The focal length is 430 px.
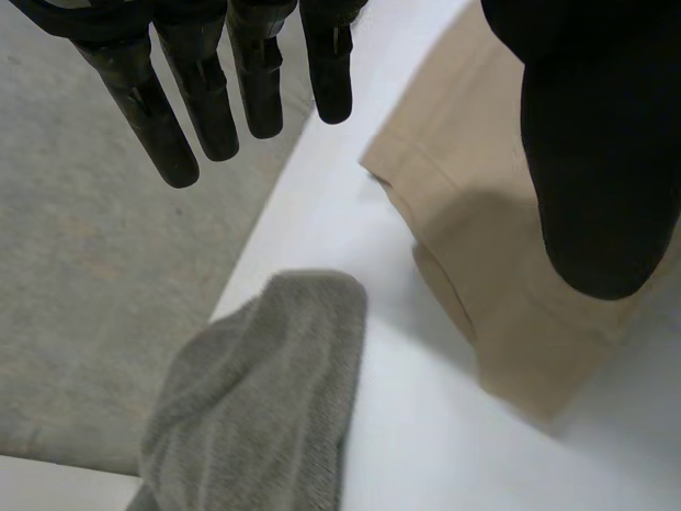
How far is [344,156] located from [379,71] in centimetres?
10.0

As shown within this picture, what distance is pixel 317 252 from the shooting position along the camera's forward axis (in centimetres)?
40.5

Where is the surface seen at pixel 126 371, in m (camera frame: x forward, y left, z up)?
(0.567, 0.285, -0.155)

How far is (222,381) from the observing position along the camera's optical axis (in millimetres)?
356

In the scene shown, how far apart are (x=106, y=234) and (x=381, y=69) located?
1.245ft

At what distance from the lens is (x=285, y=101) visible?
593mm

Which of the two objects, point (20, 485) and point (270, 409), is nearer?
point (270, 409)

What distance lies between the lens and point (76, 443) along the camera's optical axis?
555 mm

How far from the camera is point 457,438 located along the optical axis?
195 mm

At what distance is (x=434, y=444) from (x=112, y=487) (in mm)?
523

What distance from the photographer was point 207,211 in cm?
57.5

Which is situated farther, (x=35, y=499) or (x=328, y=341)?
(x=35, y=499)

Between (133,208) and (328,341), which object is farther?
(133,208)

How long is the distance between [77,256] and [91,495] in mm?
294

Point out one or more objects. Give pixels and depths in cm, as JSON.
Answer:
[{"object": "grey towel", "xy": [270, 411], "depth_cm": 30.3}]

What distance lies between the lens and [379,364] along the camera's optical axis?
10.20 inches

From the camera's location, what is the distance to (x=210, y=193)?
572mm

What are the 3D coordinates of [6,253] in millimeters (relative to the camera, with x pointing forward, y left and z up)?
(488, 385, 2)
